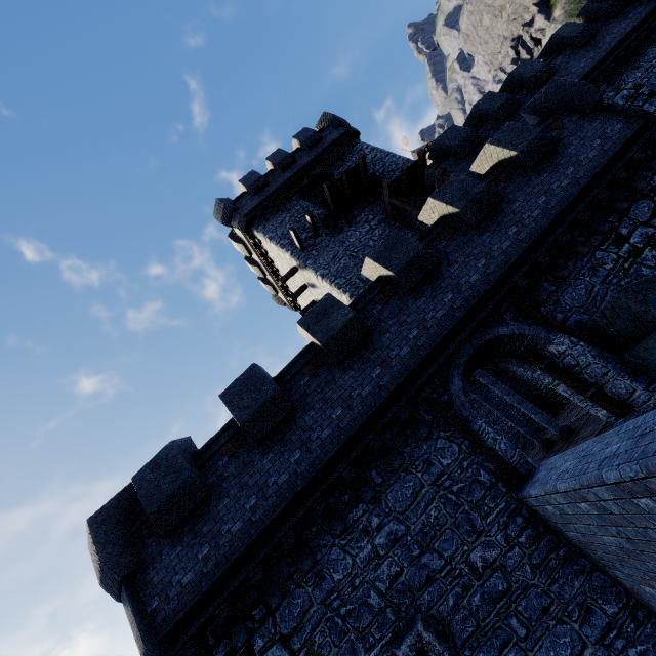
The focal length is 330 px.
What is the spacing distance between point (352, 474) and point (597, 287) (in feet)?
26.9

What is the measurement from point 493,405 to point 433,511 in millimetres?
10914

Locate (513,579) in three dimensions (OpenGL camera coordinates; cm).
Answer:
(367, -499, -650)

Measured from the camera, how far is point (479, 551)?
269 inches

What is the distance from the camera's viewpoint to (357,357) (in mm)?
9172

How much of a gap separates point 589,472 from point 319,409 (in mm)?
5858

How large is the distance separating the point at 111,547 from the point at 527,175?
1595cm

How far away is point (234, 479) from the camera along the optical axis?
331 inches

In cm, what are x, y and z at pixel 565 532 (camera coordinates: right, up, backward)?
(446, -385, -617)

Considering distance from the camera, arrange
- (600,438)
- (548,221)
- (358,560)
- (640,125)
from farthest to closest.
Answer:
1. (640,125)
2. (548,221)
3. (358,560)
4. (600,438)

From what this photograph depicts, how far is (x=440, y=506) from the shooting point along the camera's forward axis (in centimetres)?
739

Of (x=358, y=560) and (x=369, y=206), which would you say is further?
(x=369, y=206)

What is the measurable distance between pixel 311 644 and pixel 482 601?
361cm

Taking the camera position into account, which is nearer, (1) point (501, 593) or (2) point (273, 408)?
(1) point (501, 593)

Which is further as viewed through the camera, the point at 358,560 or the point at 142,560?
the point at 142,560

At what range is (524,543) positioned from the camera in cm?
672

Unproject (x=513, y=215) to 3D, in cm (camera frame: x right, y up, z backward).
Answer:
(571, 346, -1012)

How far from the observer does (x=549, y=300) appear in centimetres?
902

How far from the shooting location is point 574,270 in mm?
9266

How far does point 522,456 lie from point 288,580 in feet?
19.6

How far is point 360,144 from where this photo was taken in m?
22.4

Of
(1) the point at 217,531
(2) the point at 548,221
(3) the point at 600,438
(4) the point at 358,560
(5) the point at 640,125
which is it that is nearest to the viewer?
(3) the point at 600,438

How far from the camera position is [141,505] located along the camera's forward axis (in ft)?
28.6
